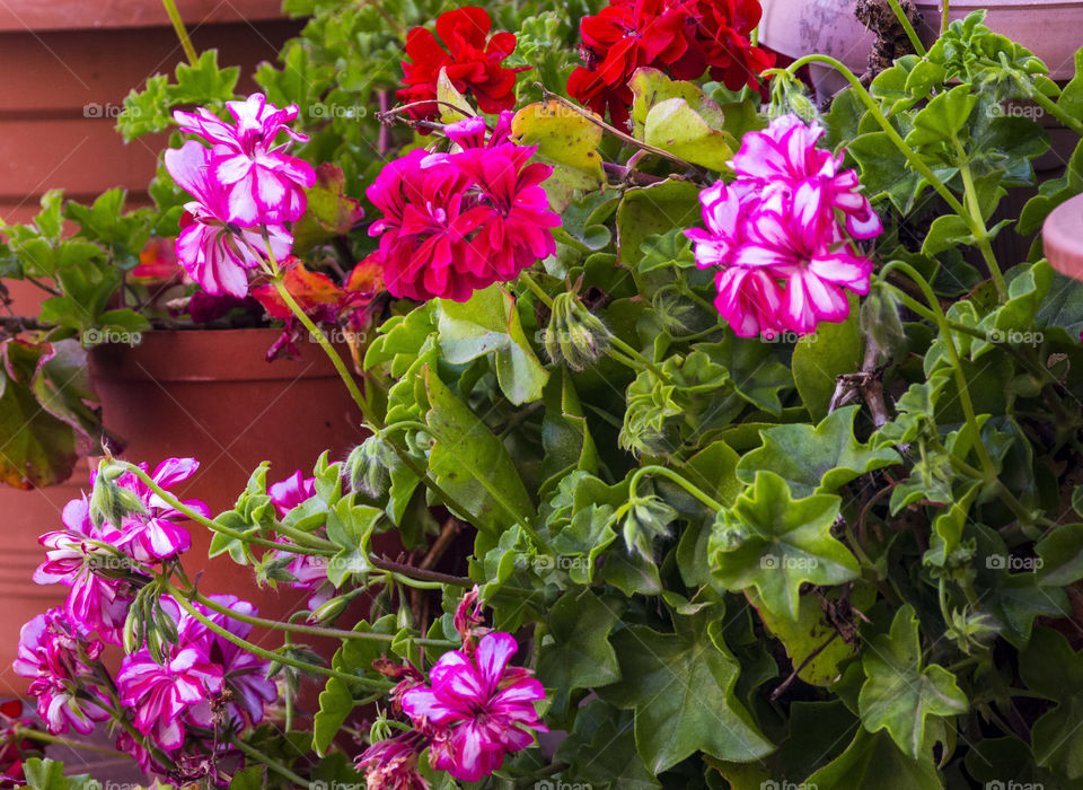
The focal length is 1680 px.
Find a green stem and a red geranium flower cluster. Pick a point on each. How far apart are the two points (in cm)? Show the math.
Green stem: pixel (306, 629), depth ≈ 72.0 cm
Red geranium flower cluster: pixel (463, 213), depth ≈ 66.9 cm
Difference in the image plane ≈ 18.6 cm
Depth difference = 72.0 − 66.9 = 5.1 cm
Distance = √(difference in the image plane² + depth difference²) = √(18.6² + 5.1²) = 19.3 cm
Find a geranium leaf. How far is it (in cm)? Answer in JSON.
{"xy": [683, 698], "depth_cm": 69.4}
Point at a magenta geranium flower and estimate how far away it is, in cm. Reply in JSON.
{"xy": [784, 233], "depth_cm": 61.0}
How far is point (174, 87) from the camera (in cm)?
102.1
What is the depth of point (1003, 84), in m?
0.69
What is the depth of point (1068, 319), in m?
0.69
